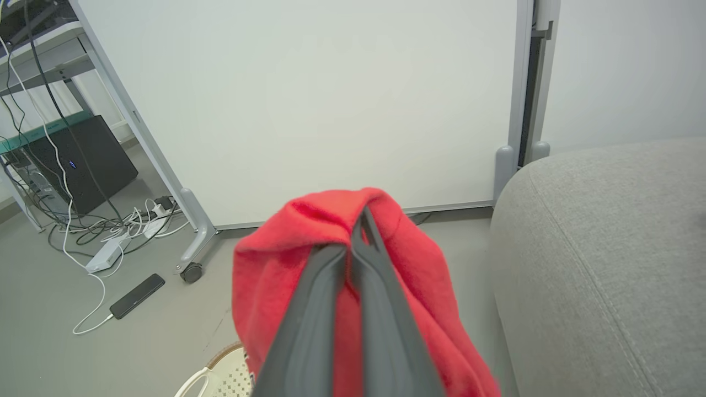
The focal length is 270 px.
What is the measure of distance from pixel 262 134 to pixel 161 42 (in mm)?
307

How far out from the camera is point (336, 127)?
679 millimetres

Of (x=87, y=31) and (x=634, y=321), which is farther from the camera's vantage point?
(x=87, y=31)

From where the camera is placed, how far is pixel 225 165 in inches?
31.18

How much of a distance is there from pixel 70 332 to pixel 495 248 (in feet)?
3.910

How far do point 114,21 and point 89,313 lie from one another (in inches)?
34.18

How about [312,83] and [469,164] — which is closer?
[312,83]

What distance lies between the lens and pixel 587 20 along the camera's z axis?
0.483m

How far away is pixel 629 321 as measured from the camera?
0.633 feet

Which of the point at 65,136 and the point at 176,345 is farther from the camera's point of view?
the point at 65,136

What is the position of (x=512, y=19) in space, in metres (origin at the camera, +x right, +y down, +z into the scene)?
(0.315, -0.345, 0.505)

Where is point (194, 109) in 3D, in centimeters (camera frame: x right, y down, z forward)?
(-41.0, -23.1, 70.3)

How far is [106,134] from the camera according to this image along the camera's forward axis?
1.741m

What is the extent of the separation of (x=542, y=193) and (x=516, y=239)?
69mm

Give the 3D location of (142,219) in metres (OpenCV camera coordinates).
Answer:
(-0.981, 0.109, 1.247)

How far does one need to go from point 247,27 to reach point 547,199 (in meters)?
0.649

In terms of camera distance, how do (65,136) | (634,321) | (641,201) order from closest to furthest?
(634,321), (641,201), (65,136)

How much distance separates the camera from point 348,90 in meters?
0.625

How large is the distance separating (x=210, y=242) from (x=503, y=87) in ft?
3.402

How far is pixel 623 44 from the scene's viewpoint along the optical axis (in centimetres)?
49.2

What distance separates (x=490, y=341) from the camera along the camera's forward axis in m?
0.516

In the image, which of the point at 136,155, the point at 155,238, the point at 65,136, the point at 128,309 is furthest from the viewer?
the point at 136,155

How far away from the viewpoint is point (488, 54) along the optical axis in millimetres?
545
